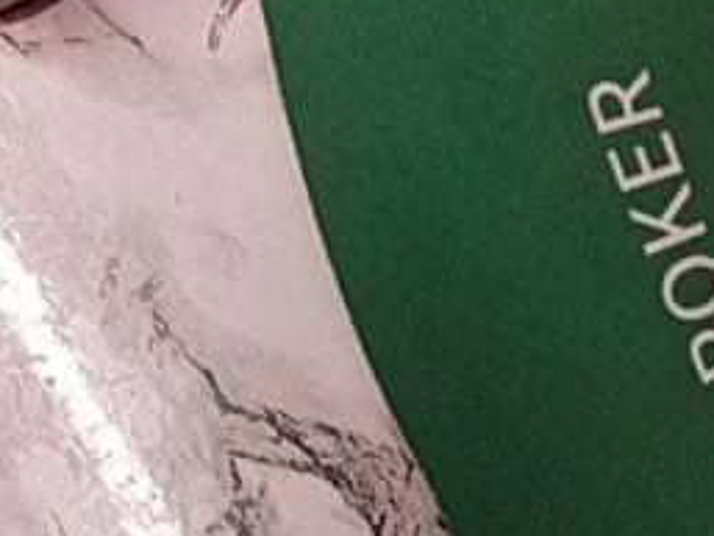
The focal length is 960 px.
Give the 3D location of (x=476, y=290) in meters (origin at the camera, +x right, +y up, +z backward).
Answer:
(0.017, -0.003, -0.137)

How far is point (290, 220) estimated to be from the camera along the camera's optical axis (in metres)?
0.141

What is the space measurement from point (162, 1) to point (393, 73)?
0.122 ft

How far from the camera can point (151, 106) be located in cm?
14.2

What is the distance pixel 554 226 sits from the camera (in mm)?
137

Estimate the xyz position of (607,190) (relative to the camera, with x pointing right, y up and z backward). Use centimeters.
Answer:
(3.6, 1.2, -13.7)

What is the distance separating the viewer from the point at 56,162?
0.142 m

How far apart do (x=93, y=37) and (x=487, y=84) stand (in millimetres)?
60

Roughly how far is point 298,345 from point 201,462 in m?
0.023

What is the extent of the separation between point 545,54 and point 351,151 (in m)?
0.032

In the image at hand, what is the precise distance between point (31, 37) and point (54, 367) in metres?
0.052

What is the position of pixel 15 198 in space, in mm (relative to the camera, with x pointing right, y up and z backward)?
(-53, 12, -142)

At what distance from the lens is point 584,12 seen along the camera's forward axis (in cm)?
13.8

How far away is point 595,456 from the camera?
0.136 metres

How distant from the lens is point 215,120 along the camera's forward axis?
14.1cm

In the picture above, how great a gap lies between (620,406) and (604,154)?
1.45 inches

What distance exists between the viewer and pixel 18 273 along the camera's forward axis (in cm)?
14.2

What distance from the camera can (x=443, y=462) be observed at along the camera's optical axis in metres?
0.137
